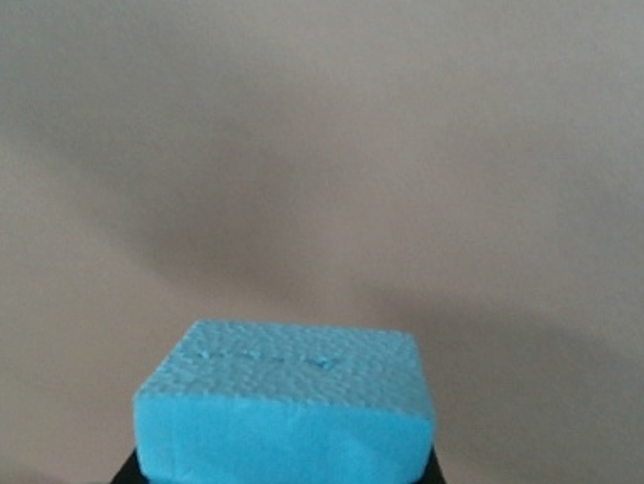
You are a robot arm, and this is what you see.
Measured in 3D, the distance from the surface at column 156, row 381 to the surface at column 583, row 205 is 18 cm.
In the real scene, the surface at column 183, row 4 and the surface at column 425, row 90 are separated by 10 cm, point to point.
The camera sees the surface at column 583, row 205 at a depth of 25 cm.
From where the picture was taken, the surface at column 183, row 4 is about 25 cm away.
Seen from the camera, the surface at column 499, row 244 lies at a depth of 26 cm.
Seen from the camera, the surface at column 340, row 134 lies at a depth of 26 cm.
From the lens, the surface at column 425, row 90 is about 24 cm away.
